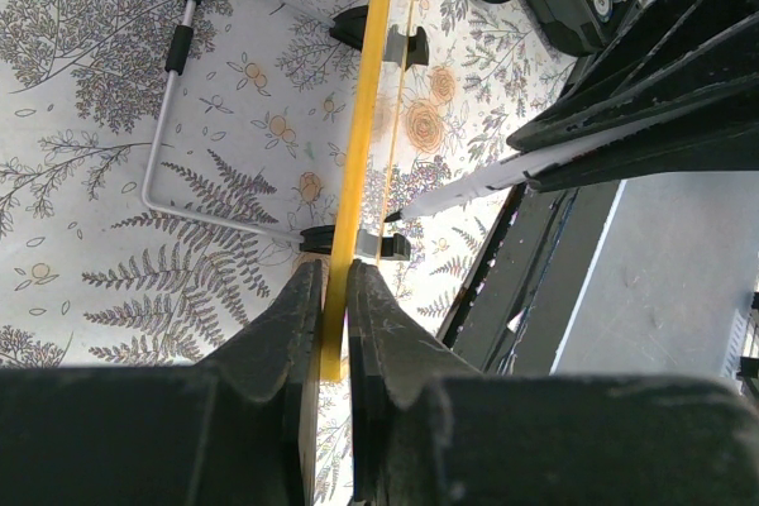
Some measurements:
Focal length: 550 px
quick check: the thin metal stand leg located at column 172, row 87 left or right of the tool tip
Left.
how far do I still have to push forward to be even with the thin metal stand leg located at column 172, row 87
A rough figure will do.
16 cm.
